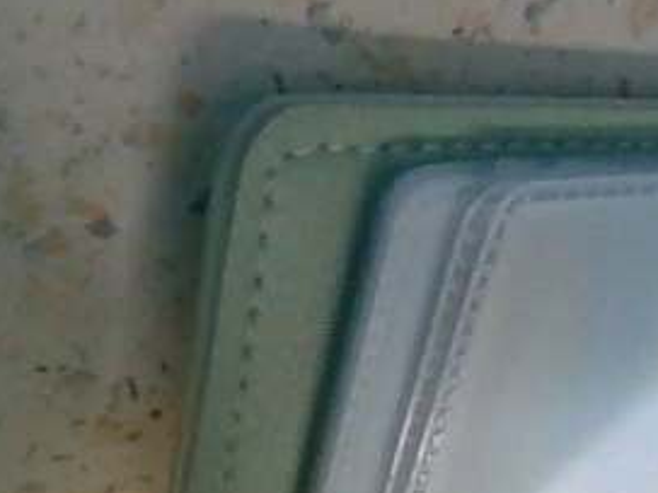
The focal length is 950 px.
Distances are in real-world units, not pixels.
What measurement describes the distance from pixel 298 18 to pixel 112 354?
2.9 cm

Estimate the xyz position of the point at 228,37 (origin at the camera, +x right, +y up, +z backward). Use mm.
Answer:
(-7, 15, -69)

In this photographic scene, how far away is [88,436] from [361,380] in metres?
0.023

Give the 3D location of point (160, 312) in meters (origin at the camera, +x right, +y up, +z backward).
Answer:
(-0.013, -0.005, -0.074)

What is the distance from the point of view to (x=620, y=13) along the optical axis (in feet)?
0.289

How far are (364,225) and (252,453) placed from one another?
0.021m

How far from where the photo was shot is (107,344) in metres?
0.072

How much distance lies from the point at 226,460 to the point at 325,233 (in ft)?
0.069

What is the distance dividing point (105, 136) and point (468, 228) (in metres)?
0.030

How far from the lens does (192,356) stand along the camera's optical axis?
7.7 centimetres

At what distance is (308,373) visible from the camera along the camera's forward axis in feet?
0.258

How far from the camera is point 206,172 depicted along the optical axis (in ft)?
0.235

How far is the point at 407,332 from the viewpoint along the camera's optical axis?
0.079 metres

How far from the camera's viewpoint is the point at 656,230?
89mm

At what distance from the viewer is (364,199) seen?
0.246 ft

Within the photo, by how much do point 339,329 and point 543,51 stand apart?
2.9 cm

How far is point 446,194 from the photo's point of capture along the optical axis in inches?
2.98

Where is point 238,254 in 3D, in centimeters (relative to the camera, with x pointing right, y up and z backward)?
(-0.7, -0.1, -7.1)
